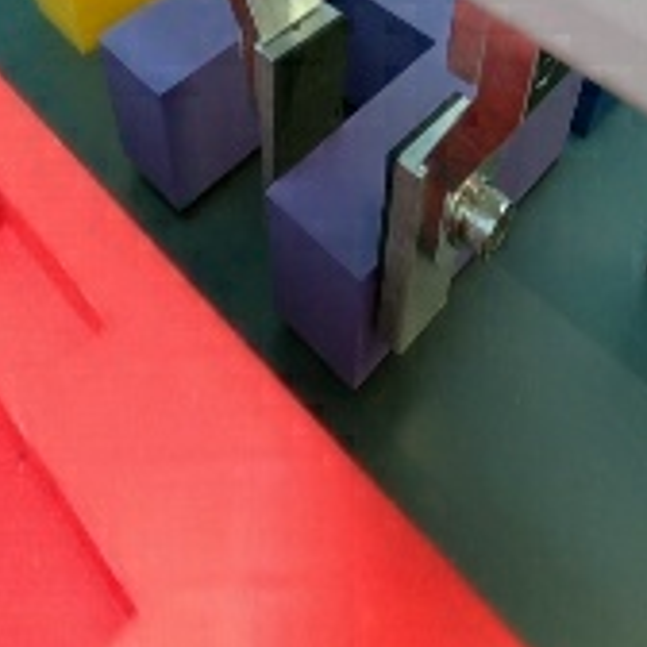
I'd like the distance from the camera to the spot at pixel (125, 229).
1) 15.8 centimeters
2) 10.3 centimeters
2
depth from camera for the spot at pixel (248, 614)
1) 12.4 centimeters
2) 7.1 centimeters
2
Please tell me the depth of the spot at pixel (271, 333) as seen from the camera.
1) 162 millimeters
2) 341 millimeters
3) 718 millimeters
1
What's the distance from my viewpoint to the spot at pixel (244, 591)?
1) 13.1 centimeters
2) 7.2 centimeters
2
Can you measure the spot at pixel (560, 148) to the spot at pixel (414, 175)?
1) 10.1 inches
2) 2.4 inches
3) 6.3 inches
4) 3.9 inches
4
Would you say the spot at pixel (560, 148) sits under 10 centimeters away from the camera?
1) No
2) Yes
1
